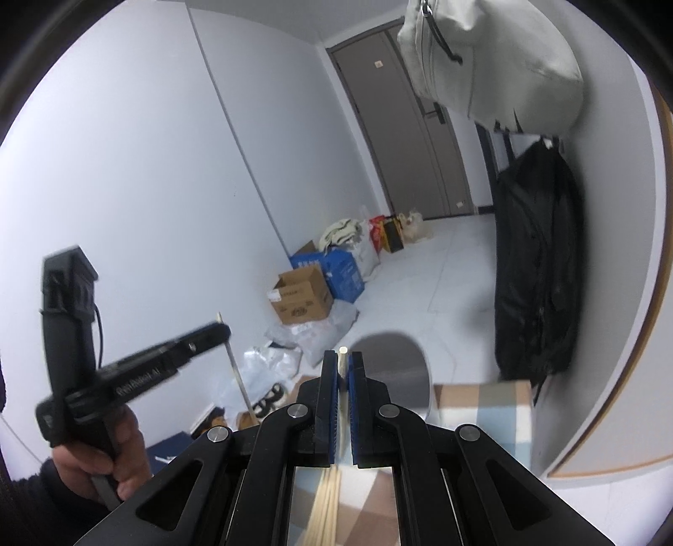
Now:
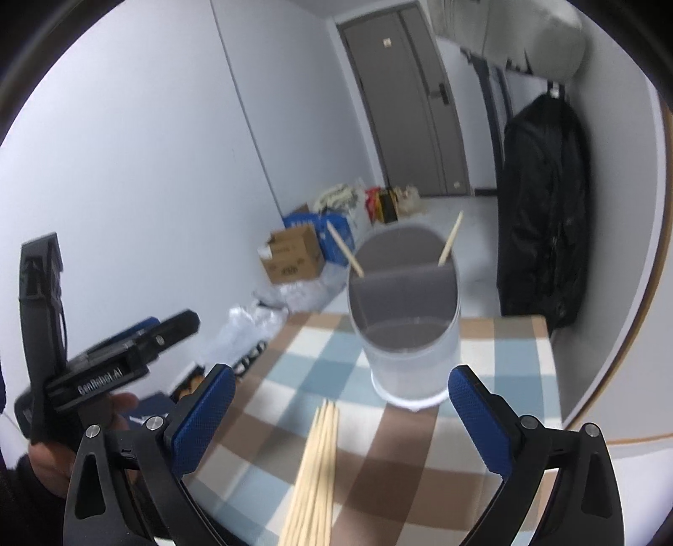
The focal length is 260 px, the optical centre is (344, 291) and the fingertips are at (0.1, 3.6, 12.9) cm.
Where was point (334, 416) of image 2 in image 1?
[337, 478]
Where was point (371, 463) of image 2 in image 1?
[365, 515]
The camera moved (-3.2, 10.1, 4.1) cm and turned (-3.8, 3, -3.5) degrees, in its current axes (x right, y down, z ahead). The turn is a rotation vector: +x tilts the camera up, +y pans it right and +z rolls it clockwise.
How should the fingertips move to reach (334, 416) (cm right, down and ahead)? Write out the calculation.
In image 1: (337, 478)
Lens distortion: too large to triangulate
Depth ≈ 29.2 cm
Right of the camera ≈ -1.1 cm
Down from the camera ≈ 15.3 cm
From the fingertips = (right, down, depth) - fingertips = (-1.1, 15.3, 29.2) - (0.1, 3.6, 12.9) = (-1.2, 11.7, 16.3) cm
Would closing now pinch that exact spot? no
